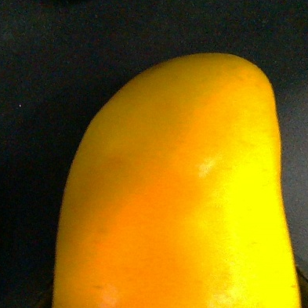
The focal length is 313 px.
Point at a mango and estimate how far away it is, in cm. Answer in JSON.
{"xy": [180, 228], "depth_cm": 6.3}
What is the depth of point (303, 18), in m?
0.114
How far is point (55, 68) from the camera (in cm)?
12.0
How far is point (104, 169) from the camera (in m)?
0.069
